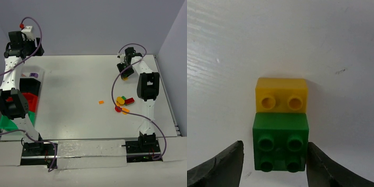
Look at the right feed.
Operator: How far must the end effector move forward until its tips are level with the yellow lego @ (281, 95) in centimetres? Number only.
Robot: 1.0
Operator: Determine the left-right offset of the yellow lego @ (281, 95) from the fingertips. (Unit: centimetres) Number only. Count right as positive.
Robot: 0.6
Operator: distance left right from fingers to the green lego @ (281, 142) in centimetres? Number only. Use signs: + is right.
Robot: 0.6
